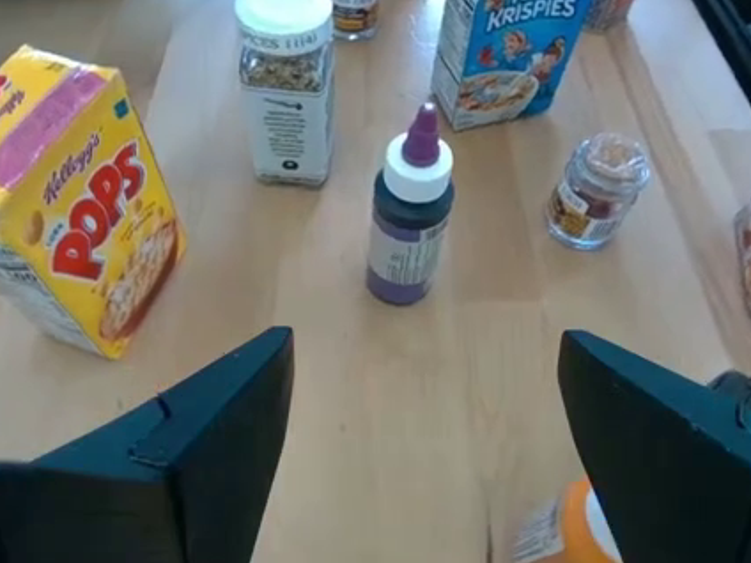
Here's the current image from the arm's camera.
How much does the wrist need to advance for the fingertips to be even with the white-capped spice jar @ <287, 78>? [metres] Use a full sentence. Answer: Ignoring sideways offset, the white-capped spice jar @ <287, 78> is ahead of the fingertips along the tool axis by 0.193 metres.
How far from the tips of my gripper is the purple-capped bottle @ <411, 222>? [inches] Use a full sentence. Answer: The purple-capped bottle @ <411, 222> lies roughly 5.5 inches from the fingertips.
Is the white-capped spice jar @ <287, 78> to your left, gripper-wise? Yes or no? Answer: yes
